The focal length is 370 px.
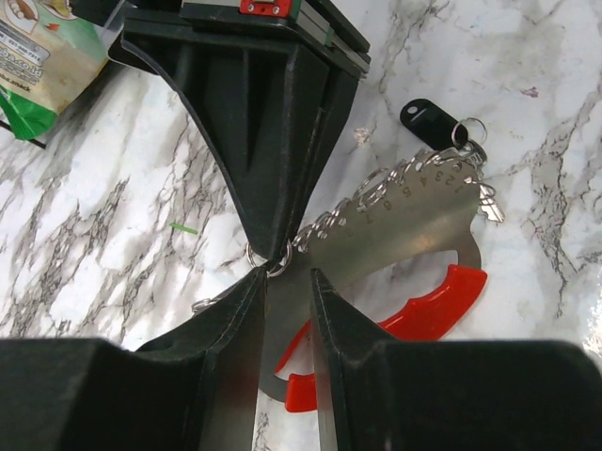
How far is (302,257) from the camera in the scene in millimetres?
160

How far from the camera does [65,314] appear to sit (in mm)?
287

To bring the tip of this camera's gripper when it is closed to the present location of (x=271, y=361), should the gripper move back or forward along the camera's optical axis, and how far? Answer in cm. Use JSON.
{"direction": "forward", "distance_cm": 2.6}

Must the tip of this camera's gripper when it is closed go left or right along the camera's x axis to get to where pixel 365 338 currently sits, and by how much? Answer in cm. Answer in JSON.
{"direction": "right", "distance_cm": 2.0}

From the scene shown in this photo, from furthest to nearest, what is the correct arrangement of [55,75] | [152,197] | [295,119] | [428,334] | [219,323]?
[55,75], [152,197], [428,334], [295,119], [219,323]

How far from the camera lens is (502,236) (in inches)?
7.51

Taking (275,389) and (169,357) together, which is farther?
(275,389)

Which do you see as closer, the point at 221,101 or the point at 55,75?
the point at 221,101

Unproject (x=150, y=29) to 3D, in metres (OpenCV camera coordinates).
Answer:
(-0.064, -0.084, 0.153)

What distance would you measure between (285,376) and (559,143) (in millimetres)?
196

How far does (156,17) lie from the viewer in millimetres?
152

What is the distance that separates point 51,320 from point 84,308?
35 millimetres

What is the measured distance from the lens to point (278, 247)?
14.9 centimetres

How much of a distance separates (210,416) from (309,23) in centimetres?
11.4

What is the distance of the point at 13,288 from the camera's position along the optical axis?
320 millimetres

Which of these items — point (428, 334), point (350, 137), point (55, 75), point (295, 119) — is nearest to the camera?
point (295, 119)

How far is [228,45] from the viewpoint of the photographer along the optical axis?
0.134 metres

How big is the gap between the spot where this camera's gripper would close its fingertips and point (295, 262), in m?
0.012

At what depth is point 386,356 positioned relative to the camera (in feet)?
0.111

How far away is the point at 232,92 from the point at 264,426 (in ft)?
0.569

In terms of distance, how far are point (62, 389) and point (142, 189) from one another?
0.296 meters

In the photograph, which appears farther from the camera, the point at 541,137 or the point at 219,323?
the point at 541,137

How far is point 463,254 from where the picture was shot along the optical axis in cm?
17.4

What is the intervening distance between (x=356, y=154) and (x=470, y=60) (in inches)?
3.67

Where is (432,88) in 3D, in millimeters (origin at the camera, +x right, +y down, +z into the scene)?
(82, -91, 235)

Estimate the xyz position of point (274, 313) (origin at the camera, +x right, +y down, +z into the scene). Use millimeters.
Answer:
(-13, 37, 165)

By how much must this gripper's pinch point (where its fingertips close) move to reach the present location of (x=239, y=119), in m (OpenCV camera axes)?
(-0.020, -0.064, 0.002)
